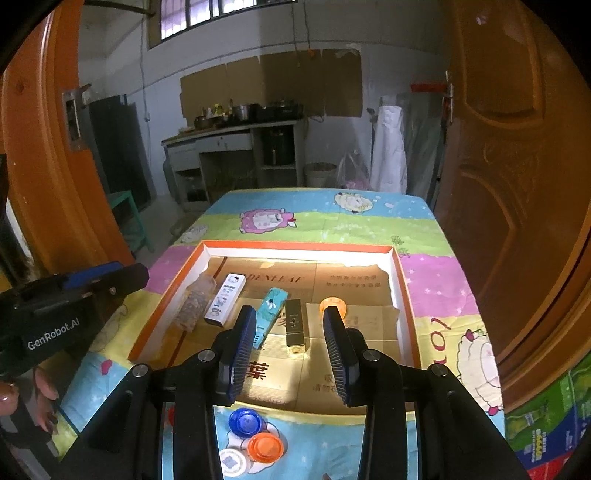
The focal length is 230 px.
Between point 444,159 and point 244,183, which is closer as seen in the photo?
point 444,159

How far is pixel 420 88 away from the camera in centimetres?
106.4

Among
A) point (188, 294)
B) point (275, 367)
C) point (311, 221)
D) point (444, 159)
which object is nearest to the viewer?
point (275, 367)

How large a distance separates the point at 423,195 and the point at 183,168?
1938 mm

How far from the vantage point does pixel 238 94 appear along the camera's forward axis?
1.75 meters

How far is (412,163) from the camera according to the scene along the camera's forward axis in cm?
138.8

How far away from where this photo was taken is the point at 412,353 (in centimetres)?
18.6

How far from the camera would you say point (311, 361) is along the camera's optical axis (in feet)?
0.70

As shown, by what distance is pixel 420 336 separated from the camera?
8.74 inches

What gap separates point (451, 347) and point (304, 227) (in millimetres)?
319

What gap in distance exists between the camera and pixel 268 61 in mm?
1520

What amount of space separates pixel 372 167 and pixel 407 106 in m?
0.81

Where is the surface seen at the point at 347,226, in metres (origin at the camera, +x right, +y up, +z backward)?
(0.105, 0.049, -0.416)

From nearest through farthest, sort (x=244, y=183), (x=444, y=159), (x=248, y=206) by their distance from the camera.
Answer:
(x=248, y=206), (x=444, y=159), (x=244, y=183)

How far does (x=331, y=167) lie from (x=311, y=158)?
0.28 m

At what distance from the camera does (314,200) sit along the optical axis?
516 mm

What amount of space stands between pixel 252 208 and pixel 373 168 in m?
1.21

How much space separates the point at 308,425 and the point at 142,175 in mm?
3160

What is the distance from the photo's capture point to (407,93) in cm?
140.1

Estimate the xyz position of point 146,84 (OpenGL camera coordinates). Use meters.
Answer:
(-1.694, 1.973, -1.698)

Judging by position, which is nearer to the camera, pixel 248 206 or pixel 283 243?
pixel 283 243

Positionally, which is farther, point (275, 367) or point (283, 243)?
point (283, 243)

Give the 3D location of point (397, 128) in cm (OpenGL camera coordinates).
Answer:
(62.6, 73.7, -110.2)
